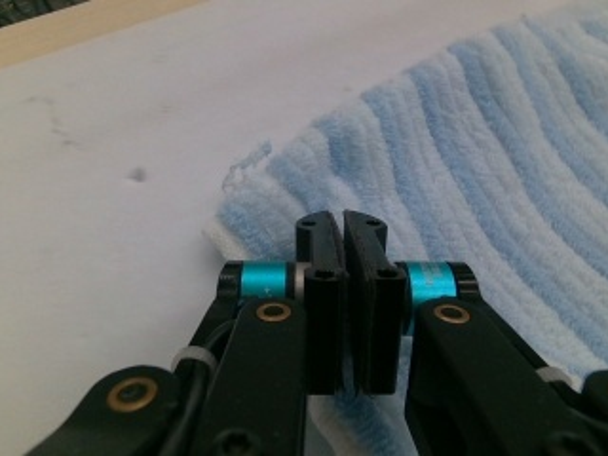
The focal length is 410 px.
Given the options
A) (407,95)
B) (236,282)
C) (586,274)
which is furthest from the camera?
(407,95)

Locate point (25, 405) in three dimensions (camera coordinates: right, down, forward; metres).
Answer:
(-0.072, 0.046, 0.105)

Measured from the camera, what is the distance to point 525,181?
119mm

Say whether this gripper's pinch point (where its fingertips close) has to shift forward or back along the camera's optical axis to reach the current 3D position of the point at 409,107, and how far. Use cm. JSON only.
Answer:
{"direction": "forward", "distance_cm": 1.9}

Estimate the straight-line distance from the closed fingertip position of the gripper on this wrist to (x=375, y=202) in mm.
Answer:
20

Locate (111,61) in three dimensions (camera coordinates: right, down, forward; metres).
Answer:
(-0.086, -0.074, 0.181)

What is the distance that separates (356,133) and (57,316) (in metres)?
0.103

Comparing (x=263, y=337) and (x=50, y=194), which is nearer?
(x=263, y=337)

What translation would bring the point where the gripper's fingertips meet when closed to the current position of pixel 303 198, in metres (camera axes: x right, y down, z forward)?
(-0.008, -0.016, 0.003)

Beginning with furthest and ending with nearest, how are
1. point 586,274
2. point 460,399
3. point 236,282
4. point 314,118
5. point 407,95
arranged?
point 314,118 → point 407,95 → point 586,274 → point 236,282 → point 460,399

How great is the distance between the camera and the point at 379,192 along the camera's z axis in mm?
120

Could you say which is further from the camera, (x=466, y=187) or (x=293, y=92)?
(x=293, y=92)

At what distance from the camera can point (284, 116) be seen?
0.512 ft

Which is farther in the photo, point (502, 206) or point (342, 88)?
point (342, 88)

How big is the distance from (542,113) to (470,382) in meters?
0.114

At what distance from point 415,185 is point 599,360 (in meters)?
0.061

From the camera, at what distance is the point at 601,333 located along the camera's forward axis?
10.6cm

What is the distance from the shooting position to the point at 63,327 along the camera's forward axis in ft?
0.379

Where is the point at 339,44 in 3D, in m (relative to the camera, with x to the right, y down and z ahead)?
(0.015, -0.079, 0.178)

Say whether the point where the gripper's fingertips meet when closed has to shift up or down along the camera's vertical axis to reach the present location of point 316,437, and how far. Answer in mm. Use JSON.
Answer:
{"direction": "down", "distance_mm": 35}

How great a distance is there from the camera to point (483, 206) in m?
0.113

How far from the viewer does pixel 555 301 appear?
95mm

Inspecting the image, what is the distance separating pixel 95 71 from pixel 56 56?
2.6cm

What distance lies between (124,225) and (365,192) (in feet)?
0.257

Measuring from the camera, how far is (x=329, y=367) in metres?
0.078

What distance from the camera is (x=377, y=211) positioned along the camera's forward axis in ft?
0.380
